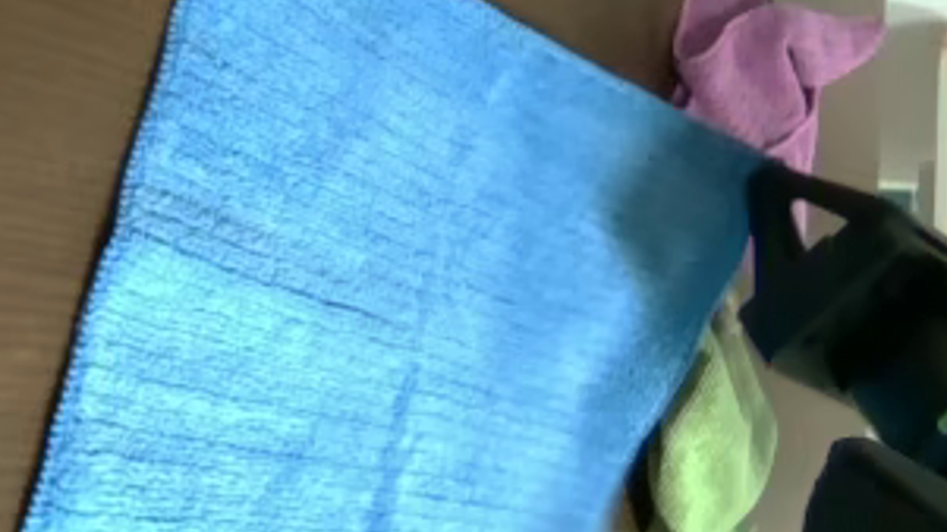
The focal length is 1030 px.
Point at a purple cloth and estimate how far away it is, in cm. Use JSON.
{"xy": [766, 48], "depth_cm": 57.3}
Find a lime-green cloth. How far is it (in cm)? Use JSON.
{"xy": [709, 458], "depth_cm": 49.0}
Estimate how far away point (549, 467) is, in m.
0.461
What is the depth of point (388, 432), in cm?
37.4
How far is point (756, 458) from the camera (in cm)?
52.6
